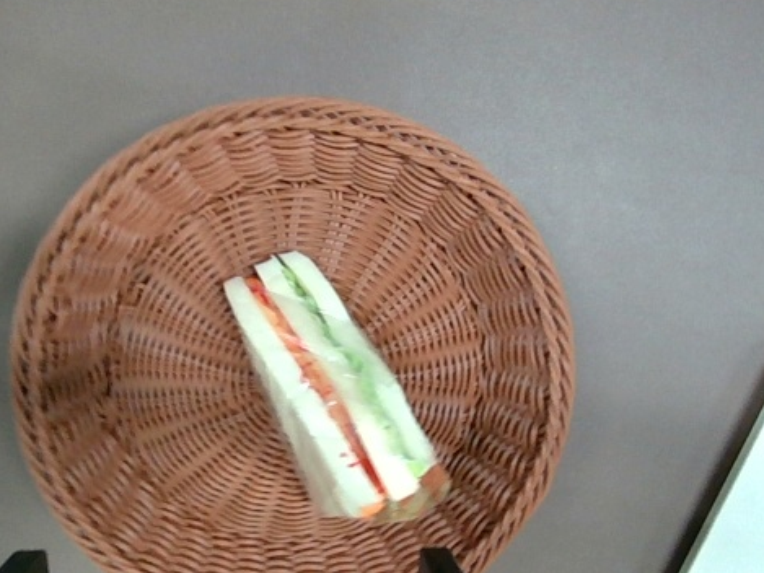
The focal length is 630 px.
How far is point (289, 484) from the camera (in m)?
0.386
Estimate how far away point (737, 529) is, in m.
0.413
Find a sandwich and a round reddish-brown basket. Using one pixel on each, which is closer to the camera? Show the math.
Sandwich: pixel (333, 389), depth ≈ 28.3 cm
Round reddish-brown basket: pixel (114, 438), depth ≈ 36.9 cm
Compare the depths: 28.3 < 36.9
Answer: sandwich
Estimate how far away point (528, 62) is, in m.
0.343
